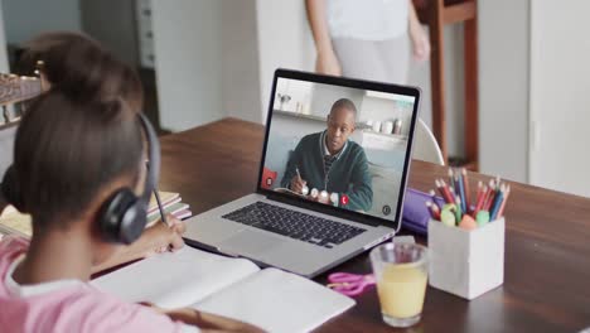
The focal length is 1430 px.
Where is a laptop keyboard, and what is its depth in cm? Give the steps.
Pixel: (294, 223)
Opposite edges: (225, 215), (362, 232)
Apparent size = sqrt((362 - 225)**2 + (232 - 215)**2) = 138 px
Physical size ~ 22.7 cm
Depth = focal length * physical size / apparent size = 1430 * 22.7 / 138 = 235.2 cm
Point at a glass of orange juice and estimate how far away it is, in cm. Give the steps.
Pixel: (400, 281)
Opposite edges: (399, 244), (402, 326)
Apparent size = sqrt((402 - 399)**2 + (326 - 244)**2) = 82 px
Physical size ~ 11.5 cm
Depth = focal length * physical size / apparent size = 1430 * 11.5 / 82 = 200.5 cm
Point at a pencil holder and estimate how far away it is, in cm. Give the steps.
Pixel: (467, 257)
Opposite edges: (429, 261), (503, 254)
Apparent size = sqrt((503 - 429)**2 + (261 - 254)**2) = 74 px
Physical size ~ 10.8 cm
Depth = focal length * physical size / apparent size = 1430 * 10.8 / 74 = 208.7 cm
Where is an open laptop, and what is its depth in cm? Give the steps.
Pixel: (319, 175)
Opposite edges: (246, 256), (400, 87)
Apparent size = sqrt((400 - 246)**2 + (256 - 87)**2) = 229 px
Physical size ~ 37.4 cm
Depth = focal length * physical size / apparent size = 1430 * 37.4 / 229 = 233.5 cm
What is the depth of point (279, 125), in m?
2.446
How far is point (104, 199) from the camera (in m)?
1.818
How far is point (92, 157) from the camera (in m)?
1.780
